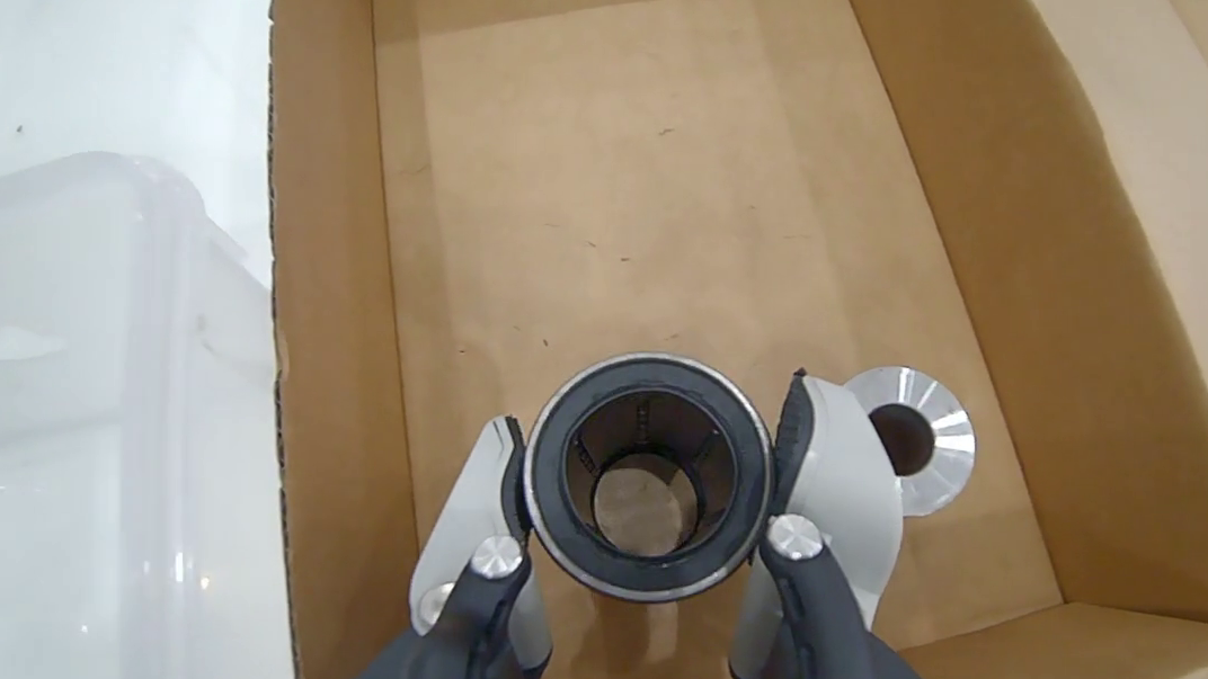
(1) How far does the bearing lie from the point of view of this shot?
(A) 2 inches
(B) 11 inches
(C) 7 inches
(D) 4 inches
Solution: (D)
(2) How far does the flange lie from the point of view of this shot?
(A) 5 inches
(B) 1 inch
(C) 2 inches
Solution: (A)
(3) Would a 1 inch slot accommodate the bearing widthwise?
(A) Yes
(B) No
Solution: (B)
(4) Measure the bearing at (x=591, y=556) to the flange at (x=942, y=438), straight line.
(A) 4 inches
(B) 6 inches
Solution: (A)
